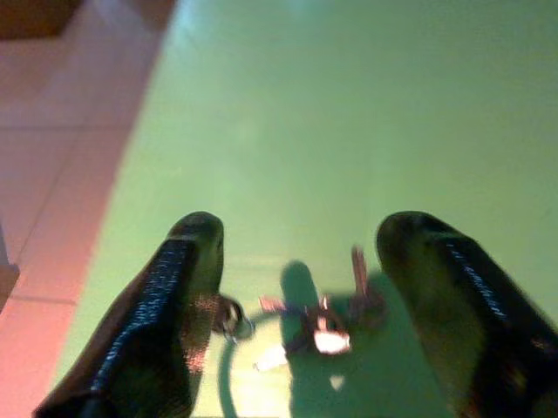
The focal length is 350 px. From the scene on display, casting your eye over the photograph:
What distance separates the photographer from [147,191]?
22.9 centimetres

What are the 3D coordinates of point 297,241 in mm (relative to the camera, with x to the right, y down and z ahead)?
(12, 20, 197)

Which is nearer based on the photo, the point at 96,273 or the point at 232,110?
the point at 96,273

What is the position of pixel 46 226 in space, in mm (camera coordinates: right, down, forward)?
(-603, 54, 915)

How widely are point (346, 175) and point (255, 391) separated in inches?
5.08

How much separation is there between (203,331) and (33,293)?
991 mm

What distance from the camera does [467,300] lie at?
0.214 feet

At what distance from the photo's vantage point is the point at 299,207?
20.8cm

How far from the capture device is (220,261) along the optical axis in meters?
0.10

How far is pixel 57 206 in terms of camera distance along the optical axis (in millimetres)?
932

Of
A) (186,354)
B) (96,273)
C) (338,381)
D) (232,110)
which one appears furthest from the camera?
(232,110)

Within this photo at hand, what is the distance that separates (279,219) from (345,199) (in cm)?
4.1

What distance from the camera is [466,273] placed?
2.68 inches

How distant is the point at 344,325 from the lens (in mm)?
172

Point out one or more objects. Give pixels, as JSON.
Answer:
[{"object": "ring", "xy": [309, 318]}]

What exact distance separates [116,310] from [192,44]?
288mm

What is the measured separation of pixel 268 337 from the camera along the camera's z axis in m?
0.17

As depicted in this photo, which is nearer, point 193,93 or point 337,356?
point 337,356
